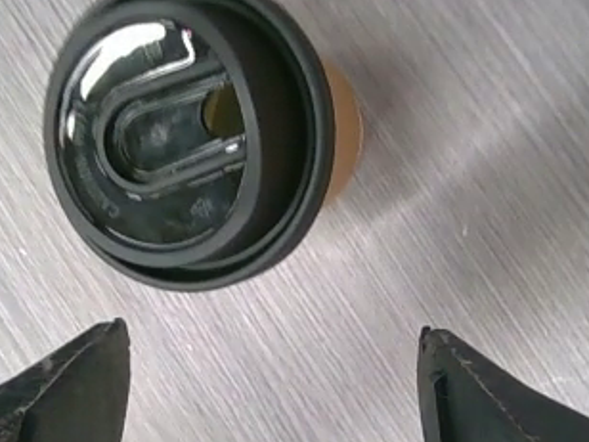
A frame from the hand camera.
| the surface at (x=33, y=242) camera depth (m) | 0.343 |
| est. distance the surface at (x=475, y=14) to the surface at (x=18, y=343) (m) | 0.251 |
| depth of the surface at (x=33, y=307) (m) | 0.347 |
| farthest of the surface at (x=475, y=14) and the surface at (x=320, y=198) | surface at (x=475, y=14) |
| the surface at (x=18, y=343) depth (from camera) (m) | 0.353 |
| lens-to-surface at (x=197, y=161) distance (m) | 0.195 |
